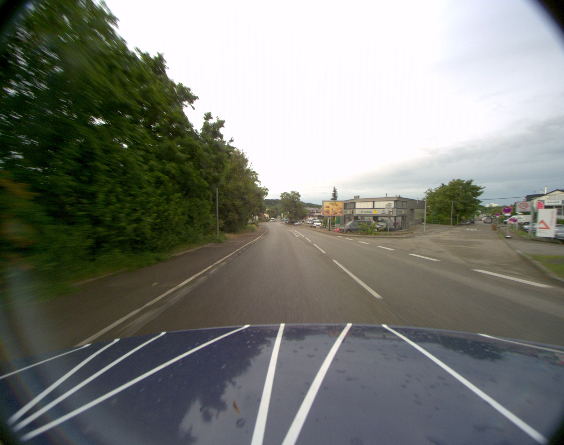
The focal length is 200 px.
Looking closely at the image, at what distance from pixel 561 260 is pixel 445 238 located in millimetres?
11146

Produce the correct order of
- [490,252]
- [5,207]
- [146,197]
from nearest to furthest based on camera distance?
[5,207], [146,197], [490,252]

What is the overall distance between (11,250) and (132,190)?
3101mm

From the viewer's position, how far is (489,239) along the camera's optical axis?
1752 cm

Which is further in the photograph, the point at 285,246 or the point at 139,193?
the point at 285,246

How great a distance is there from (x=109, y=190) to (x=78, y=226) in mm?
1266

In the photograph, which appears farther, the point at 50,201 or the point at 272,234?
the point at 272,234

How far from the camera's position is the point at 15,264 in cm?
372

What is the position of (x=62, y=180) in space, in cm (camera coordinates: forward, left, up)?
(493, 549, 110)

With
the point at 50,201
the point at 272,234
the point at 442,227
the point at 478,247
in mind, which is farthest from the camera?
the point at 442,227

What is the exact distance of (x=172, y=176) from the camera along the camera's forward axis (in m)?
7.89

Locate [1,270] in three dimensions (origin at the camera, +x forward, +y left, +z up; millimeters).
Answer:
(3608, 5129, -835)

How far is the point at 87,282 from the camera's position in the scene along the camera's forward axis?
478cm

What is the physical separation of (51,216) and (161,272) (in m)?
2.94

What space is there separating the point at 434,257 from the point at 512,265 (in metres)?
2.14

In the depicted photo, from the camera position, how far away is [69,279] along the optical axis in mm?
4556

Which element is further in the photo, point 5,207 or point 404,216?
point 404,216

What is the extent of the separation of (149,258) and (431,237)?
23.0 m

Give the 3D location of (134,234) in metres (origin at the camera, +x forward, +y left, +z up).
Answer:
(6.05, 4.54, -0.31)

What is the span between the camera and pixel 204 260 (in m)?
8.31

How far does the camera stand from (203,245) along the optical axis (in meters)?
12.1

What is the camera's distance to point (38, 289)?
3.92m

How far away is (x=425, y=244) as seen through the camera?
1334 cm
